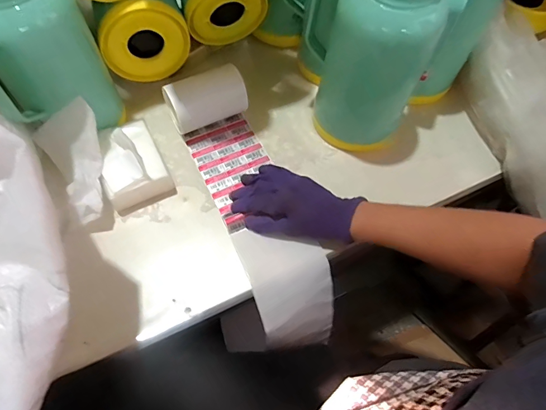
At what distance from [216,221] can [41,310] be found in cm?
26.4

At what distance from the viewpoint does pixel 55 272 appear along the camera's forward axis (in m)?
0.298

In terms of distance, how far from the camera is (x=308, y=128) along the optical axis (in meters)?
0.602

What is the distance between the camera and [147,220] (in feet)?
1.684

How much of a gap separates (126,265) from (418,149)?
0.471m

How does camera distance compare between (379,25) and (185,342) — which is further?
(185,342)

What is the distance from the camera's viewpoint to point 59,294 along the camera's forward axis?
301 mm

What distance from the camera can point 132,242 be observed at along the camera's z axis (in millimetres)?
495

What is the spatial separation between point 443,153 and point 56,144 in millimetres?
584

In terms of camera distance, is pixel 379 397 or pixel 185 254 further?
pixel 185 254

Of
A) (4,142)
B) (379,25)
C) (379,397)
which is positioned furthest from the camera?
(379,25)

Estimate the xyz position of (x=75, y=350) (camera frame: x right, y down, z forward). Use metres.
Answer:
(-0.231, 0.170, 0.418)

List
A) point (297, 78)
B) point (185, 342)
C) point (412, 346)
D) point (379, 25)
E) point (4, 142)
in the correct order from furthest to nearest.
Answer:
point (412, 346) > point (185, 342) > point (297, 78) > point (379, 25) > point (4, 142)

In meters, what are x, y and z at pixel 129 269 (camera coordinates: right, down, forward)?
(-0.191, 0.085, 0.479)

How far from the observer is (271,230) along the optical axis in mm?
503

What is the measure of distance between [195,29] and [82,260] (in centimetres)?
39.1

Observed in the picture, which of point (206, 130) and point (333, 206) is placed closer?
point (333, 206)

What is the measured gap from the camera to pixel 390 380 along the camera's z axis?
41.3cm

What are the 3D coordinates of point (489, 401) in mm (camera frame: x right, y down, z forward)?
(138, 126, 246)

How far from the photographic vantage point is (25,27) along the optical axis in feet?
1.352

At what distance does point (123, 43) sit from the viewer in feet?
1.770

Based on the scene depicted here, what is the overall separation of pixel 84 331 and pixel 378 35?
50.0 centimetres

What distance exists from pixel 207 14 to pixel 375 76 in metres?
0.275
